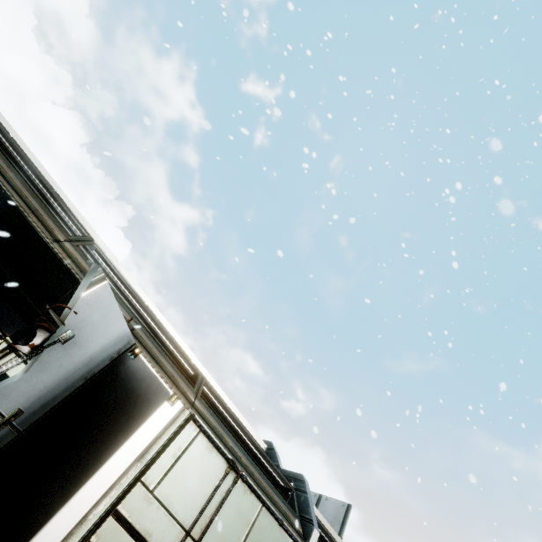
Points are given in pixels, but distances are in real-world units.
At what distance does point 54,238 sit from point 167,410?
10.9 feet

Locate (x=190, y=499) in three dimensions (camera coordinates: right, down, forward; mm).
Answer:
(-1208, 3417, 4283)

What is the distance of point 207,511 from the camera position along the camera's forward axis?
4.38 meters

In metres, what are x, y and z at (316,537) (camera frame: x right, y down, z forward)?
(0.91, 5.31, 5.68)

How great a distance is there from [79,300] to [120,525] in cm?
296

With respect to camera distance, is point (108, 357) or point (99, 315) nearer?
point (99, 315)

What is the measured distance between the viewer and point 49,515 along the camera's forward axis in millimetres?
3465

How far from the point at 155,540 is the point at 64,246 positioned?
4.54m

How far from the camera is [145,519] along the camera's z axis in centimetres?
389

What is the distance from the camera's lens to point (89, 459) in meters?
3.84

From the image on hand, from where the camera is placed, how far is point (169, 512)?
160 inches

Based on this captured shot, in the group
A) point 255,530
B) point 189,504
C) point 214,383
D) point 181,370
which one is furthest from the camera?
point 214,383

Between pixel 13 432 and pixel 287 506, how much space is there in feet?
16.8

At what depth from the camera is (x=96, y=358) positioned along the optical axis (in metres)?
4.04

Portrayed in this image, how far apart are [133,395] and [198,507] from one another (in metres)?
1.94

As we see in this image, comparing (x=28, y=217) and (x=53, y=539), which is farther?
(x=28, y=217)

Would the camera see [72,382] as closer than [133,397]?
Yes

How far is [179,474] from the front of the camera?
4.30m

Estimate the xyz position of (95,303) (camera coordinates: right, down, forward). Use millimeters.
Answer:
(-2331, 431, 3793)

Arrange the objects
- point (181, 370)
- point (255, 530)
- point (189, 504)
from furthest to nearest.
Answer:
point (181, 370) → point (255, 530) → point (189, 504)

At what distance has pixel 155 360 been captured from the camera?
5002 mm

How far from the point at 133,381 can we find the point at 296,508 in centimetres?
472

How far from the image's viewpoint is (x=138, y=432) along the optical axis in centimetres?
427
